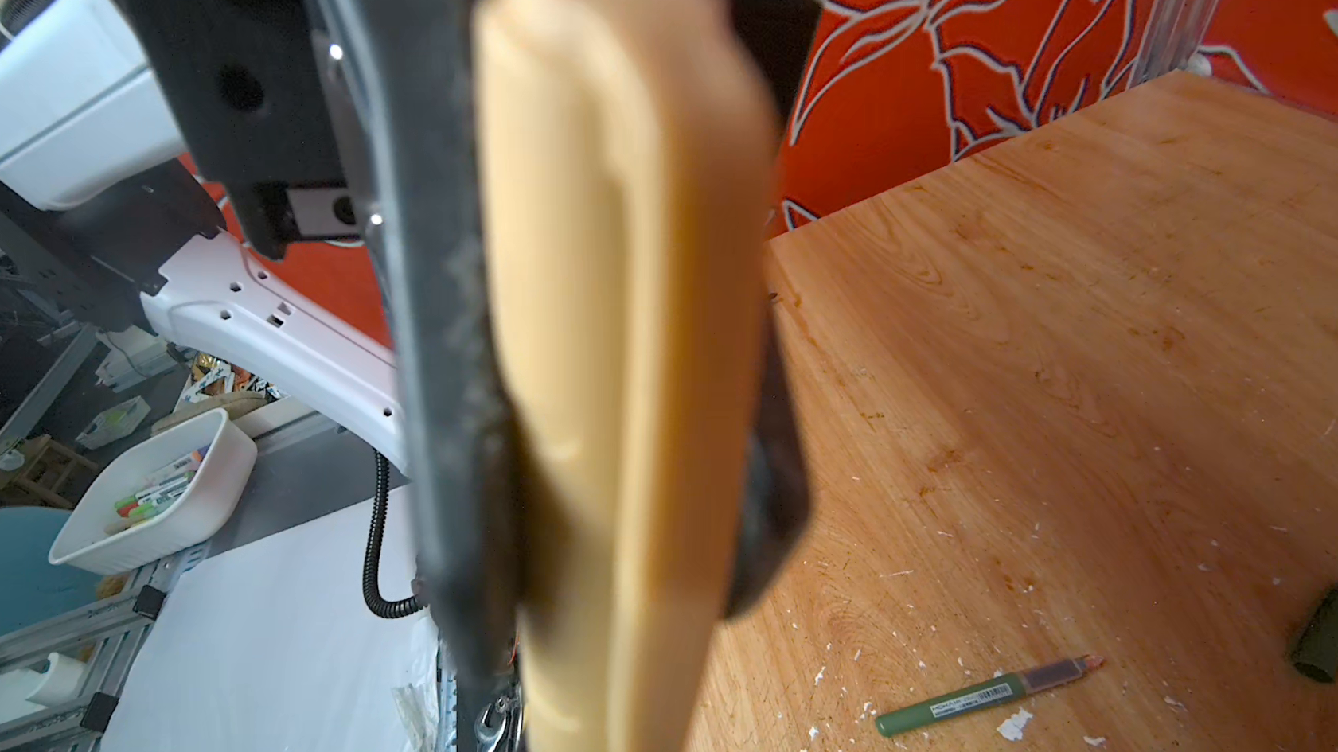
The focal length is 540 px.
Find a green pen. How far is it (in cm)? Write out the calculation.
Position in the image: (1009, 687)
Opposite edges: (877, 725), (1103, 660)
Size in the image = sqrt((1103 - 877)^2 + (725 - 660)^2) = 235 px
Actual size: about 12.6 cm
Depth = focal length * actual size / size in the image = 540 * 12.6 / 235 = 29.0 cm
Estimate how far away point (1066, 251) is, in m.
0.474
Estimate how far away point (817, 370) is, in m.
0.491
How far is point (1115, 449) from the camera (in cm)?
36.2
